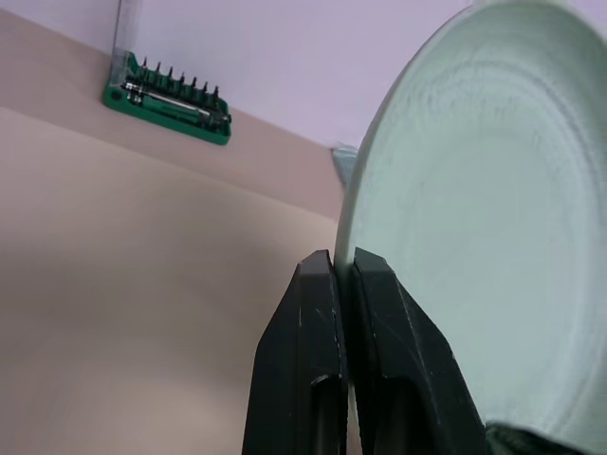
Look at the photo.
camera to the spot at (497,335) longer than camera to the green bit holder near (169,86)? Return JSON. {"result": false}
